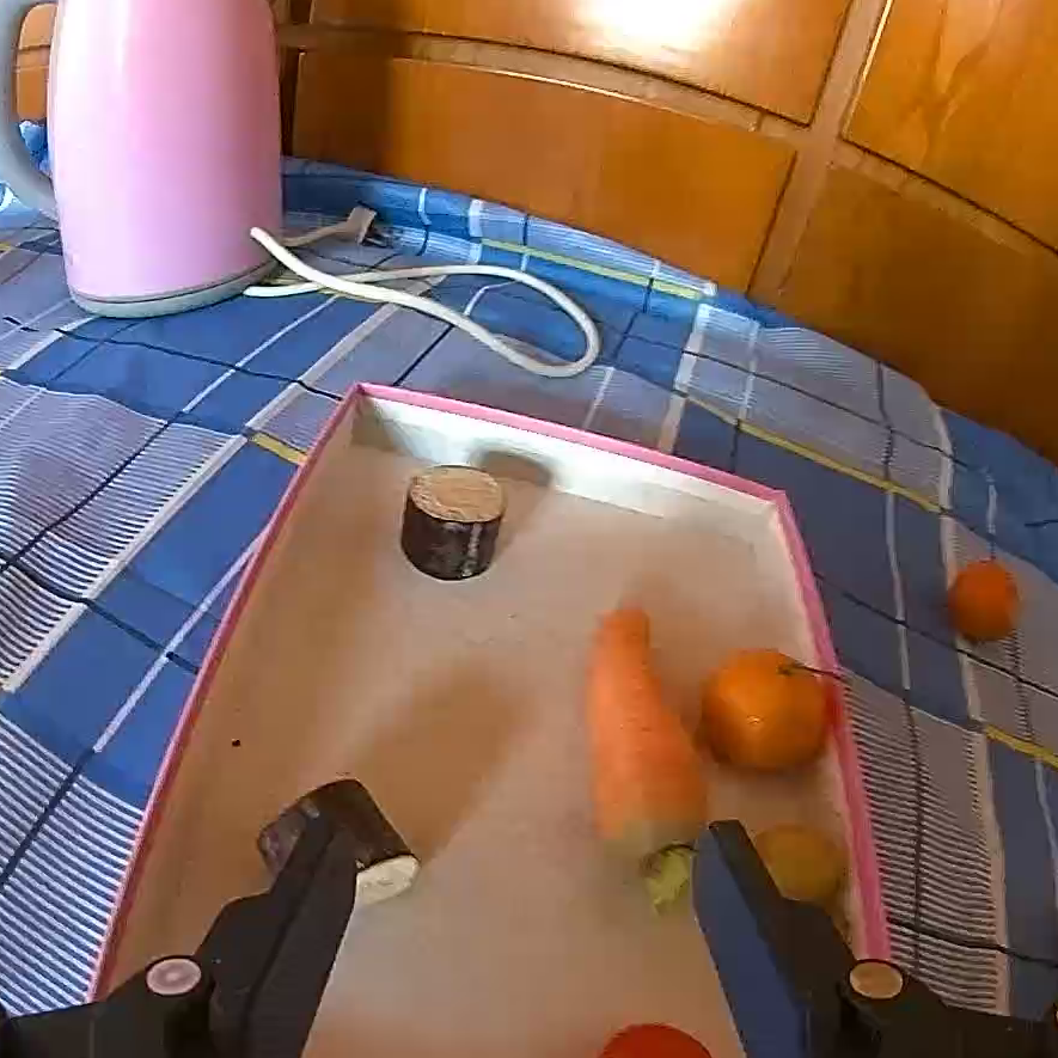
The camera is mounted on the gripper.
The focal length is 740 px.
For an arm entering from the left edge of the camera's view, which of the yellowish fruit @ column 803, row 862 or the pink kettle @ column 164, row 112 is first in line? The pink kettle
Consider two claims. First: the yellowish fruit @ column 803, row 862 is farther from the lens than the pink kettle @ column 164, row 112. Second: the pink kettle @ column 164, row 112 is farther from the lens than the yellowish fruit @ column 803, row 862. Which one is wrong, the second claim or the first claim? The first claim
If the robot kept only the left half of the image, would the pink kettle @ column 164, row 112 still be visible? Yes
After rotating the image 180 degrees, does the yellowish fruit @ column 803, row 862 appear to the left of the carrot @ column 642, row 728? Yes
Towing the yellowish fruit @ column 803, row 862 and the pink kettle @ column 164, row 112 away from the lens together, is the yellowish fruit @ column 803, row 862 the trailing one? Yes
